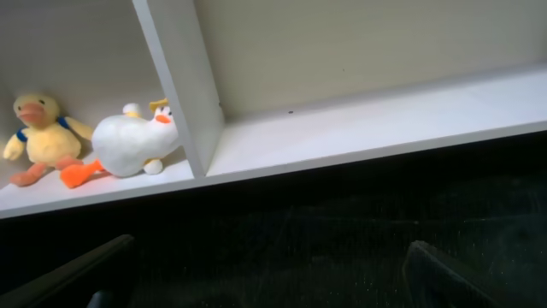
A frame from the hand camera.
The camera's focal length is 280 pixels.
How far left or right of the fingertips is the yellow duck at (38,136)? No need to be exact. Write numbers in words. left thirty-three centimetres
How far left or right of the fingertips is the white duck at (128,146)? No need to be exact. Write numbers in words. left seventeen centimetres
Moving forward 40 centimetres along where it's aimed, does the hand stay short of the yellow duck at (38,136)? no
